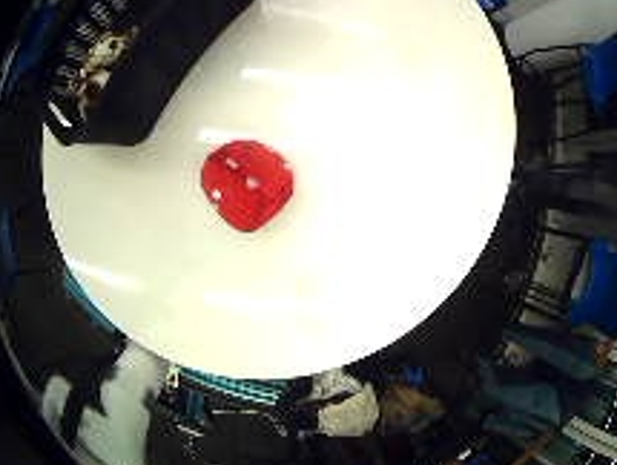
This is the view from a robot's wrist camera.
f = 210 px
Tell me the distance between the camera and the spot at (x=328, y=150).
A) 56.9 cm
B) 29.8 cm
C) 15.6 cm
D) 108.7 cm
B
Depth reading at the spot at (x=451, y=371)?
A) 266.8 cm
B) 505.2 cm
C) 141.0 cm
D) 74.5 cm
C
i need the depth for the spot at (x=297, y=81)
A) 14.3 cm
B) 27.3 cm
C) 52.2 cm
B
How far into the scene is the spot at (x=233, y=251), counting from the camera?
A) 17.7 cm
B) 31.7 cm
B
